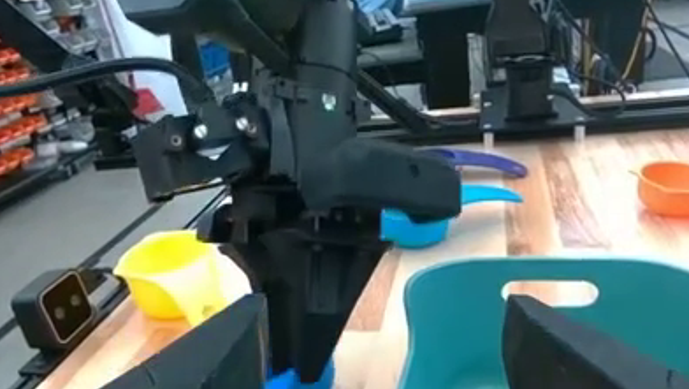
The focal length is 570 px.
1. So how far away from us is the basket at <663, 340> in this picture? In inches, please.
Maybe 11 in.
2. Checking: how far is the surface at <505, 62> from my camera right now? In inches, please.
About 28 in from the camera.
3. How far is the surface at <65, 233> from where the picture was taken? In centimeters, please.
Close to 267 cm.
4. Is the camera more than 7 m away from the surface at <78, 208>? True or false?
false
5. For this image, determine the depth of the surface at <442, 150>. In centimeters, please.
It's 67 cm away.
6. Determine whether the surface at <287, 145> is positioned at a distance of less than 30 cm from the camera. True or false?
true
